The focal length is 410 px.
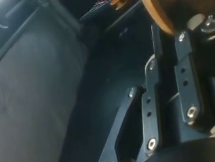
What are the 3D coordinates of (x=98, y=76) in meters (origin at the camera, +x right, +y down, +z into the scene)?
(-0.092, -0.043, 3.996)

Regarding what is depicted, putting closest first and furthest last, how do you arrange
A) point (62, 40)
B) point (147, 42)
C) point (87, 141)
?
point (87, 141) < point (147, 42) < point (62, 40)

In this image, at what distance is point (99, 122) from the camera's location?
3222 millimetres

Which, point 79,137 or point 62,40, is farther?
point 62,40

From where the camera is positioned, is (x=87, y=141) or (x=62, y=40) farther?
(x=62, y=40)

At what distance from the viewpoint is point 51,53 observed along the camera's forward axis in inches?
161.38

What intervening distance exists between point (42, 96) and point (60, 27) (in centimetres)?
128.5

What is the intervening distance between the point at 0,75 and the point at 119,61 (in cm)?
115.6

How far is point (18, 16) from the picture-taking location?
4.057 metres

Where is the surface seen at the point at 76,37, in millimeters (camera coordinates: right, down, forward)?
(-351, -497, 4775)

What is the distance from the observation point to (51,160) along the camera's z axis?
3114 mm

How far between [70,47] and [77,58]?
15.6cm

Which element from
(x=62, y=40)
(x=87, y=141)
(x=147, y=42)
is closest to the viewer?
(x=87, y=141)

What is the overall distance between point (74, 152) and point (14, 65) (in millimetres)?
903

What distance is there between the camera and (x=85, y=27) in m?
4.848

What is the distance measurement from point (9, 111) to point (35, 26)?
1.333 meters

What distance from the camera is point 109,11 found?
4.800 m

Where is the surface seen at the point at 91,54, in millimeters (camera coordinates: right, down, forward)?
(-175, -294, 4642)

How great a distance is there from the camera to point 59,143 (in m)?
3.333

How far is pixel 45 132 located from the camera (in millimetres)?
3260

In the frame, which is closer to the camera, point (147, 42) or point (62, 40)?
point (147, 42)

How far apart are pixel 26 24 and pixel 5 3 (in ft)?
0.916

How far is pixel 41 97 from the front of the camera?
3.502m
